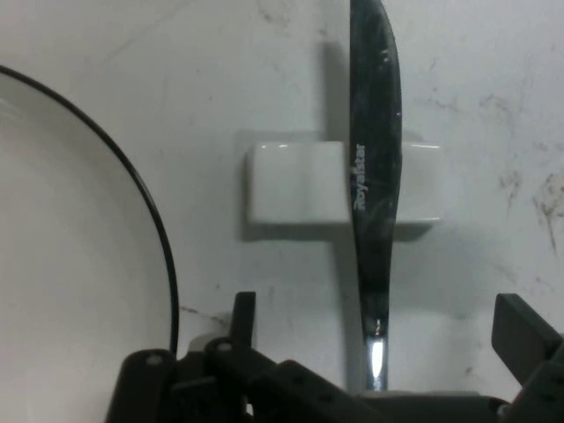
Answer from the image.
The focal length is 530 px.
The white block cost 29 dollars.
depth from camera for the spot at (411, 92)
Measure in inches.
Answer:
8.3
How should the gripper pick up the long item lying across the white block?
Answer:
Close gently around its handle near the middle and lift it straight up so it doesn't tip or slip.
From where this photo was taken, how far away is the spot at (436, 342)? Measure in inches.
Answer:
8.1
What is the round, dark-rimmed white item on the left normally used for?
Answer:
serving food
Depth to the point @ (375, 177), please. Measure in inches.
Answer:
7.4
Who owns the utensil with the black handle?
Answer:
The photo doesn't show who owns it, so I can't tell.
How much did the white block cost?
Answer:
The white block cost 29 dollars.
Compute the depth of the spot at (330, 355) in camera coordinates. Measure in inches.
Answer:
8.0
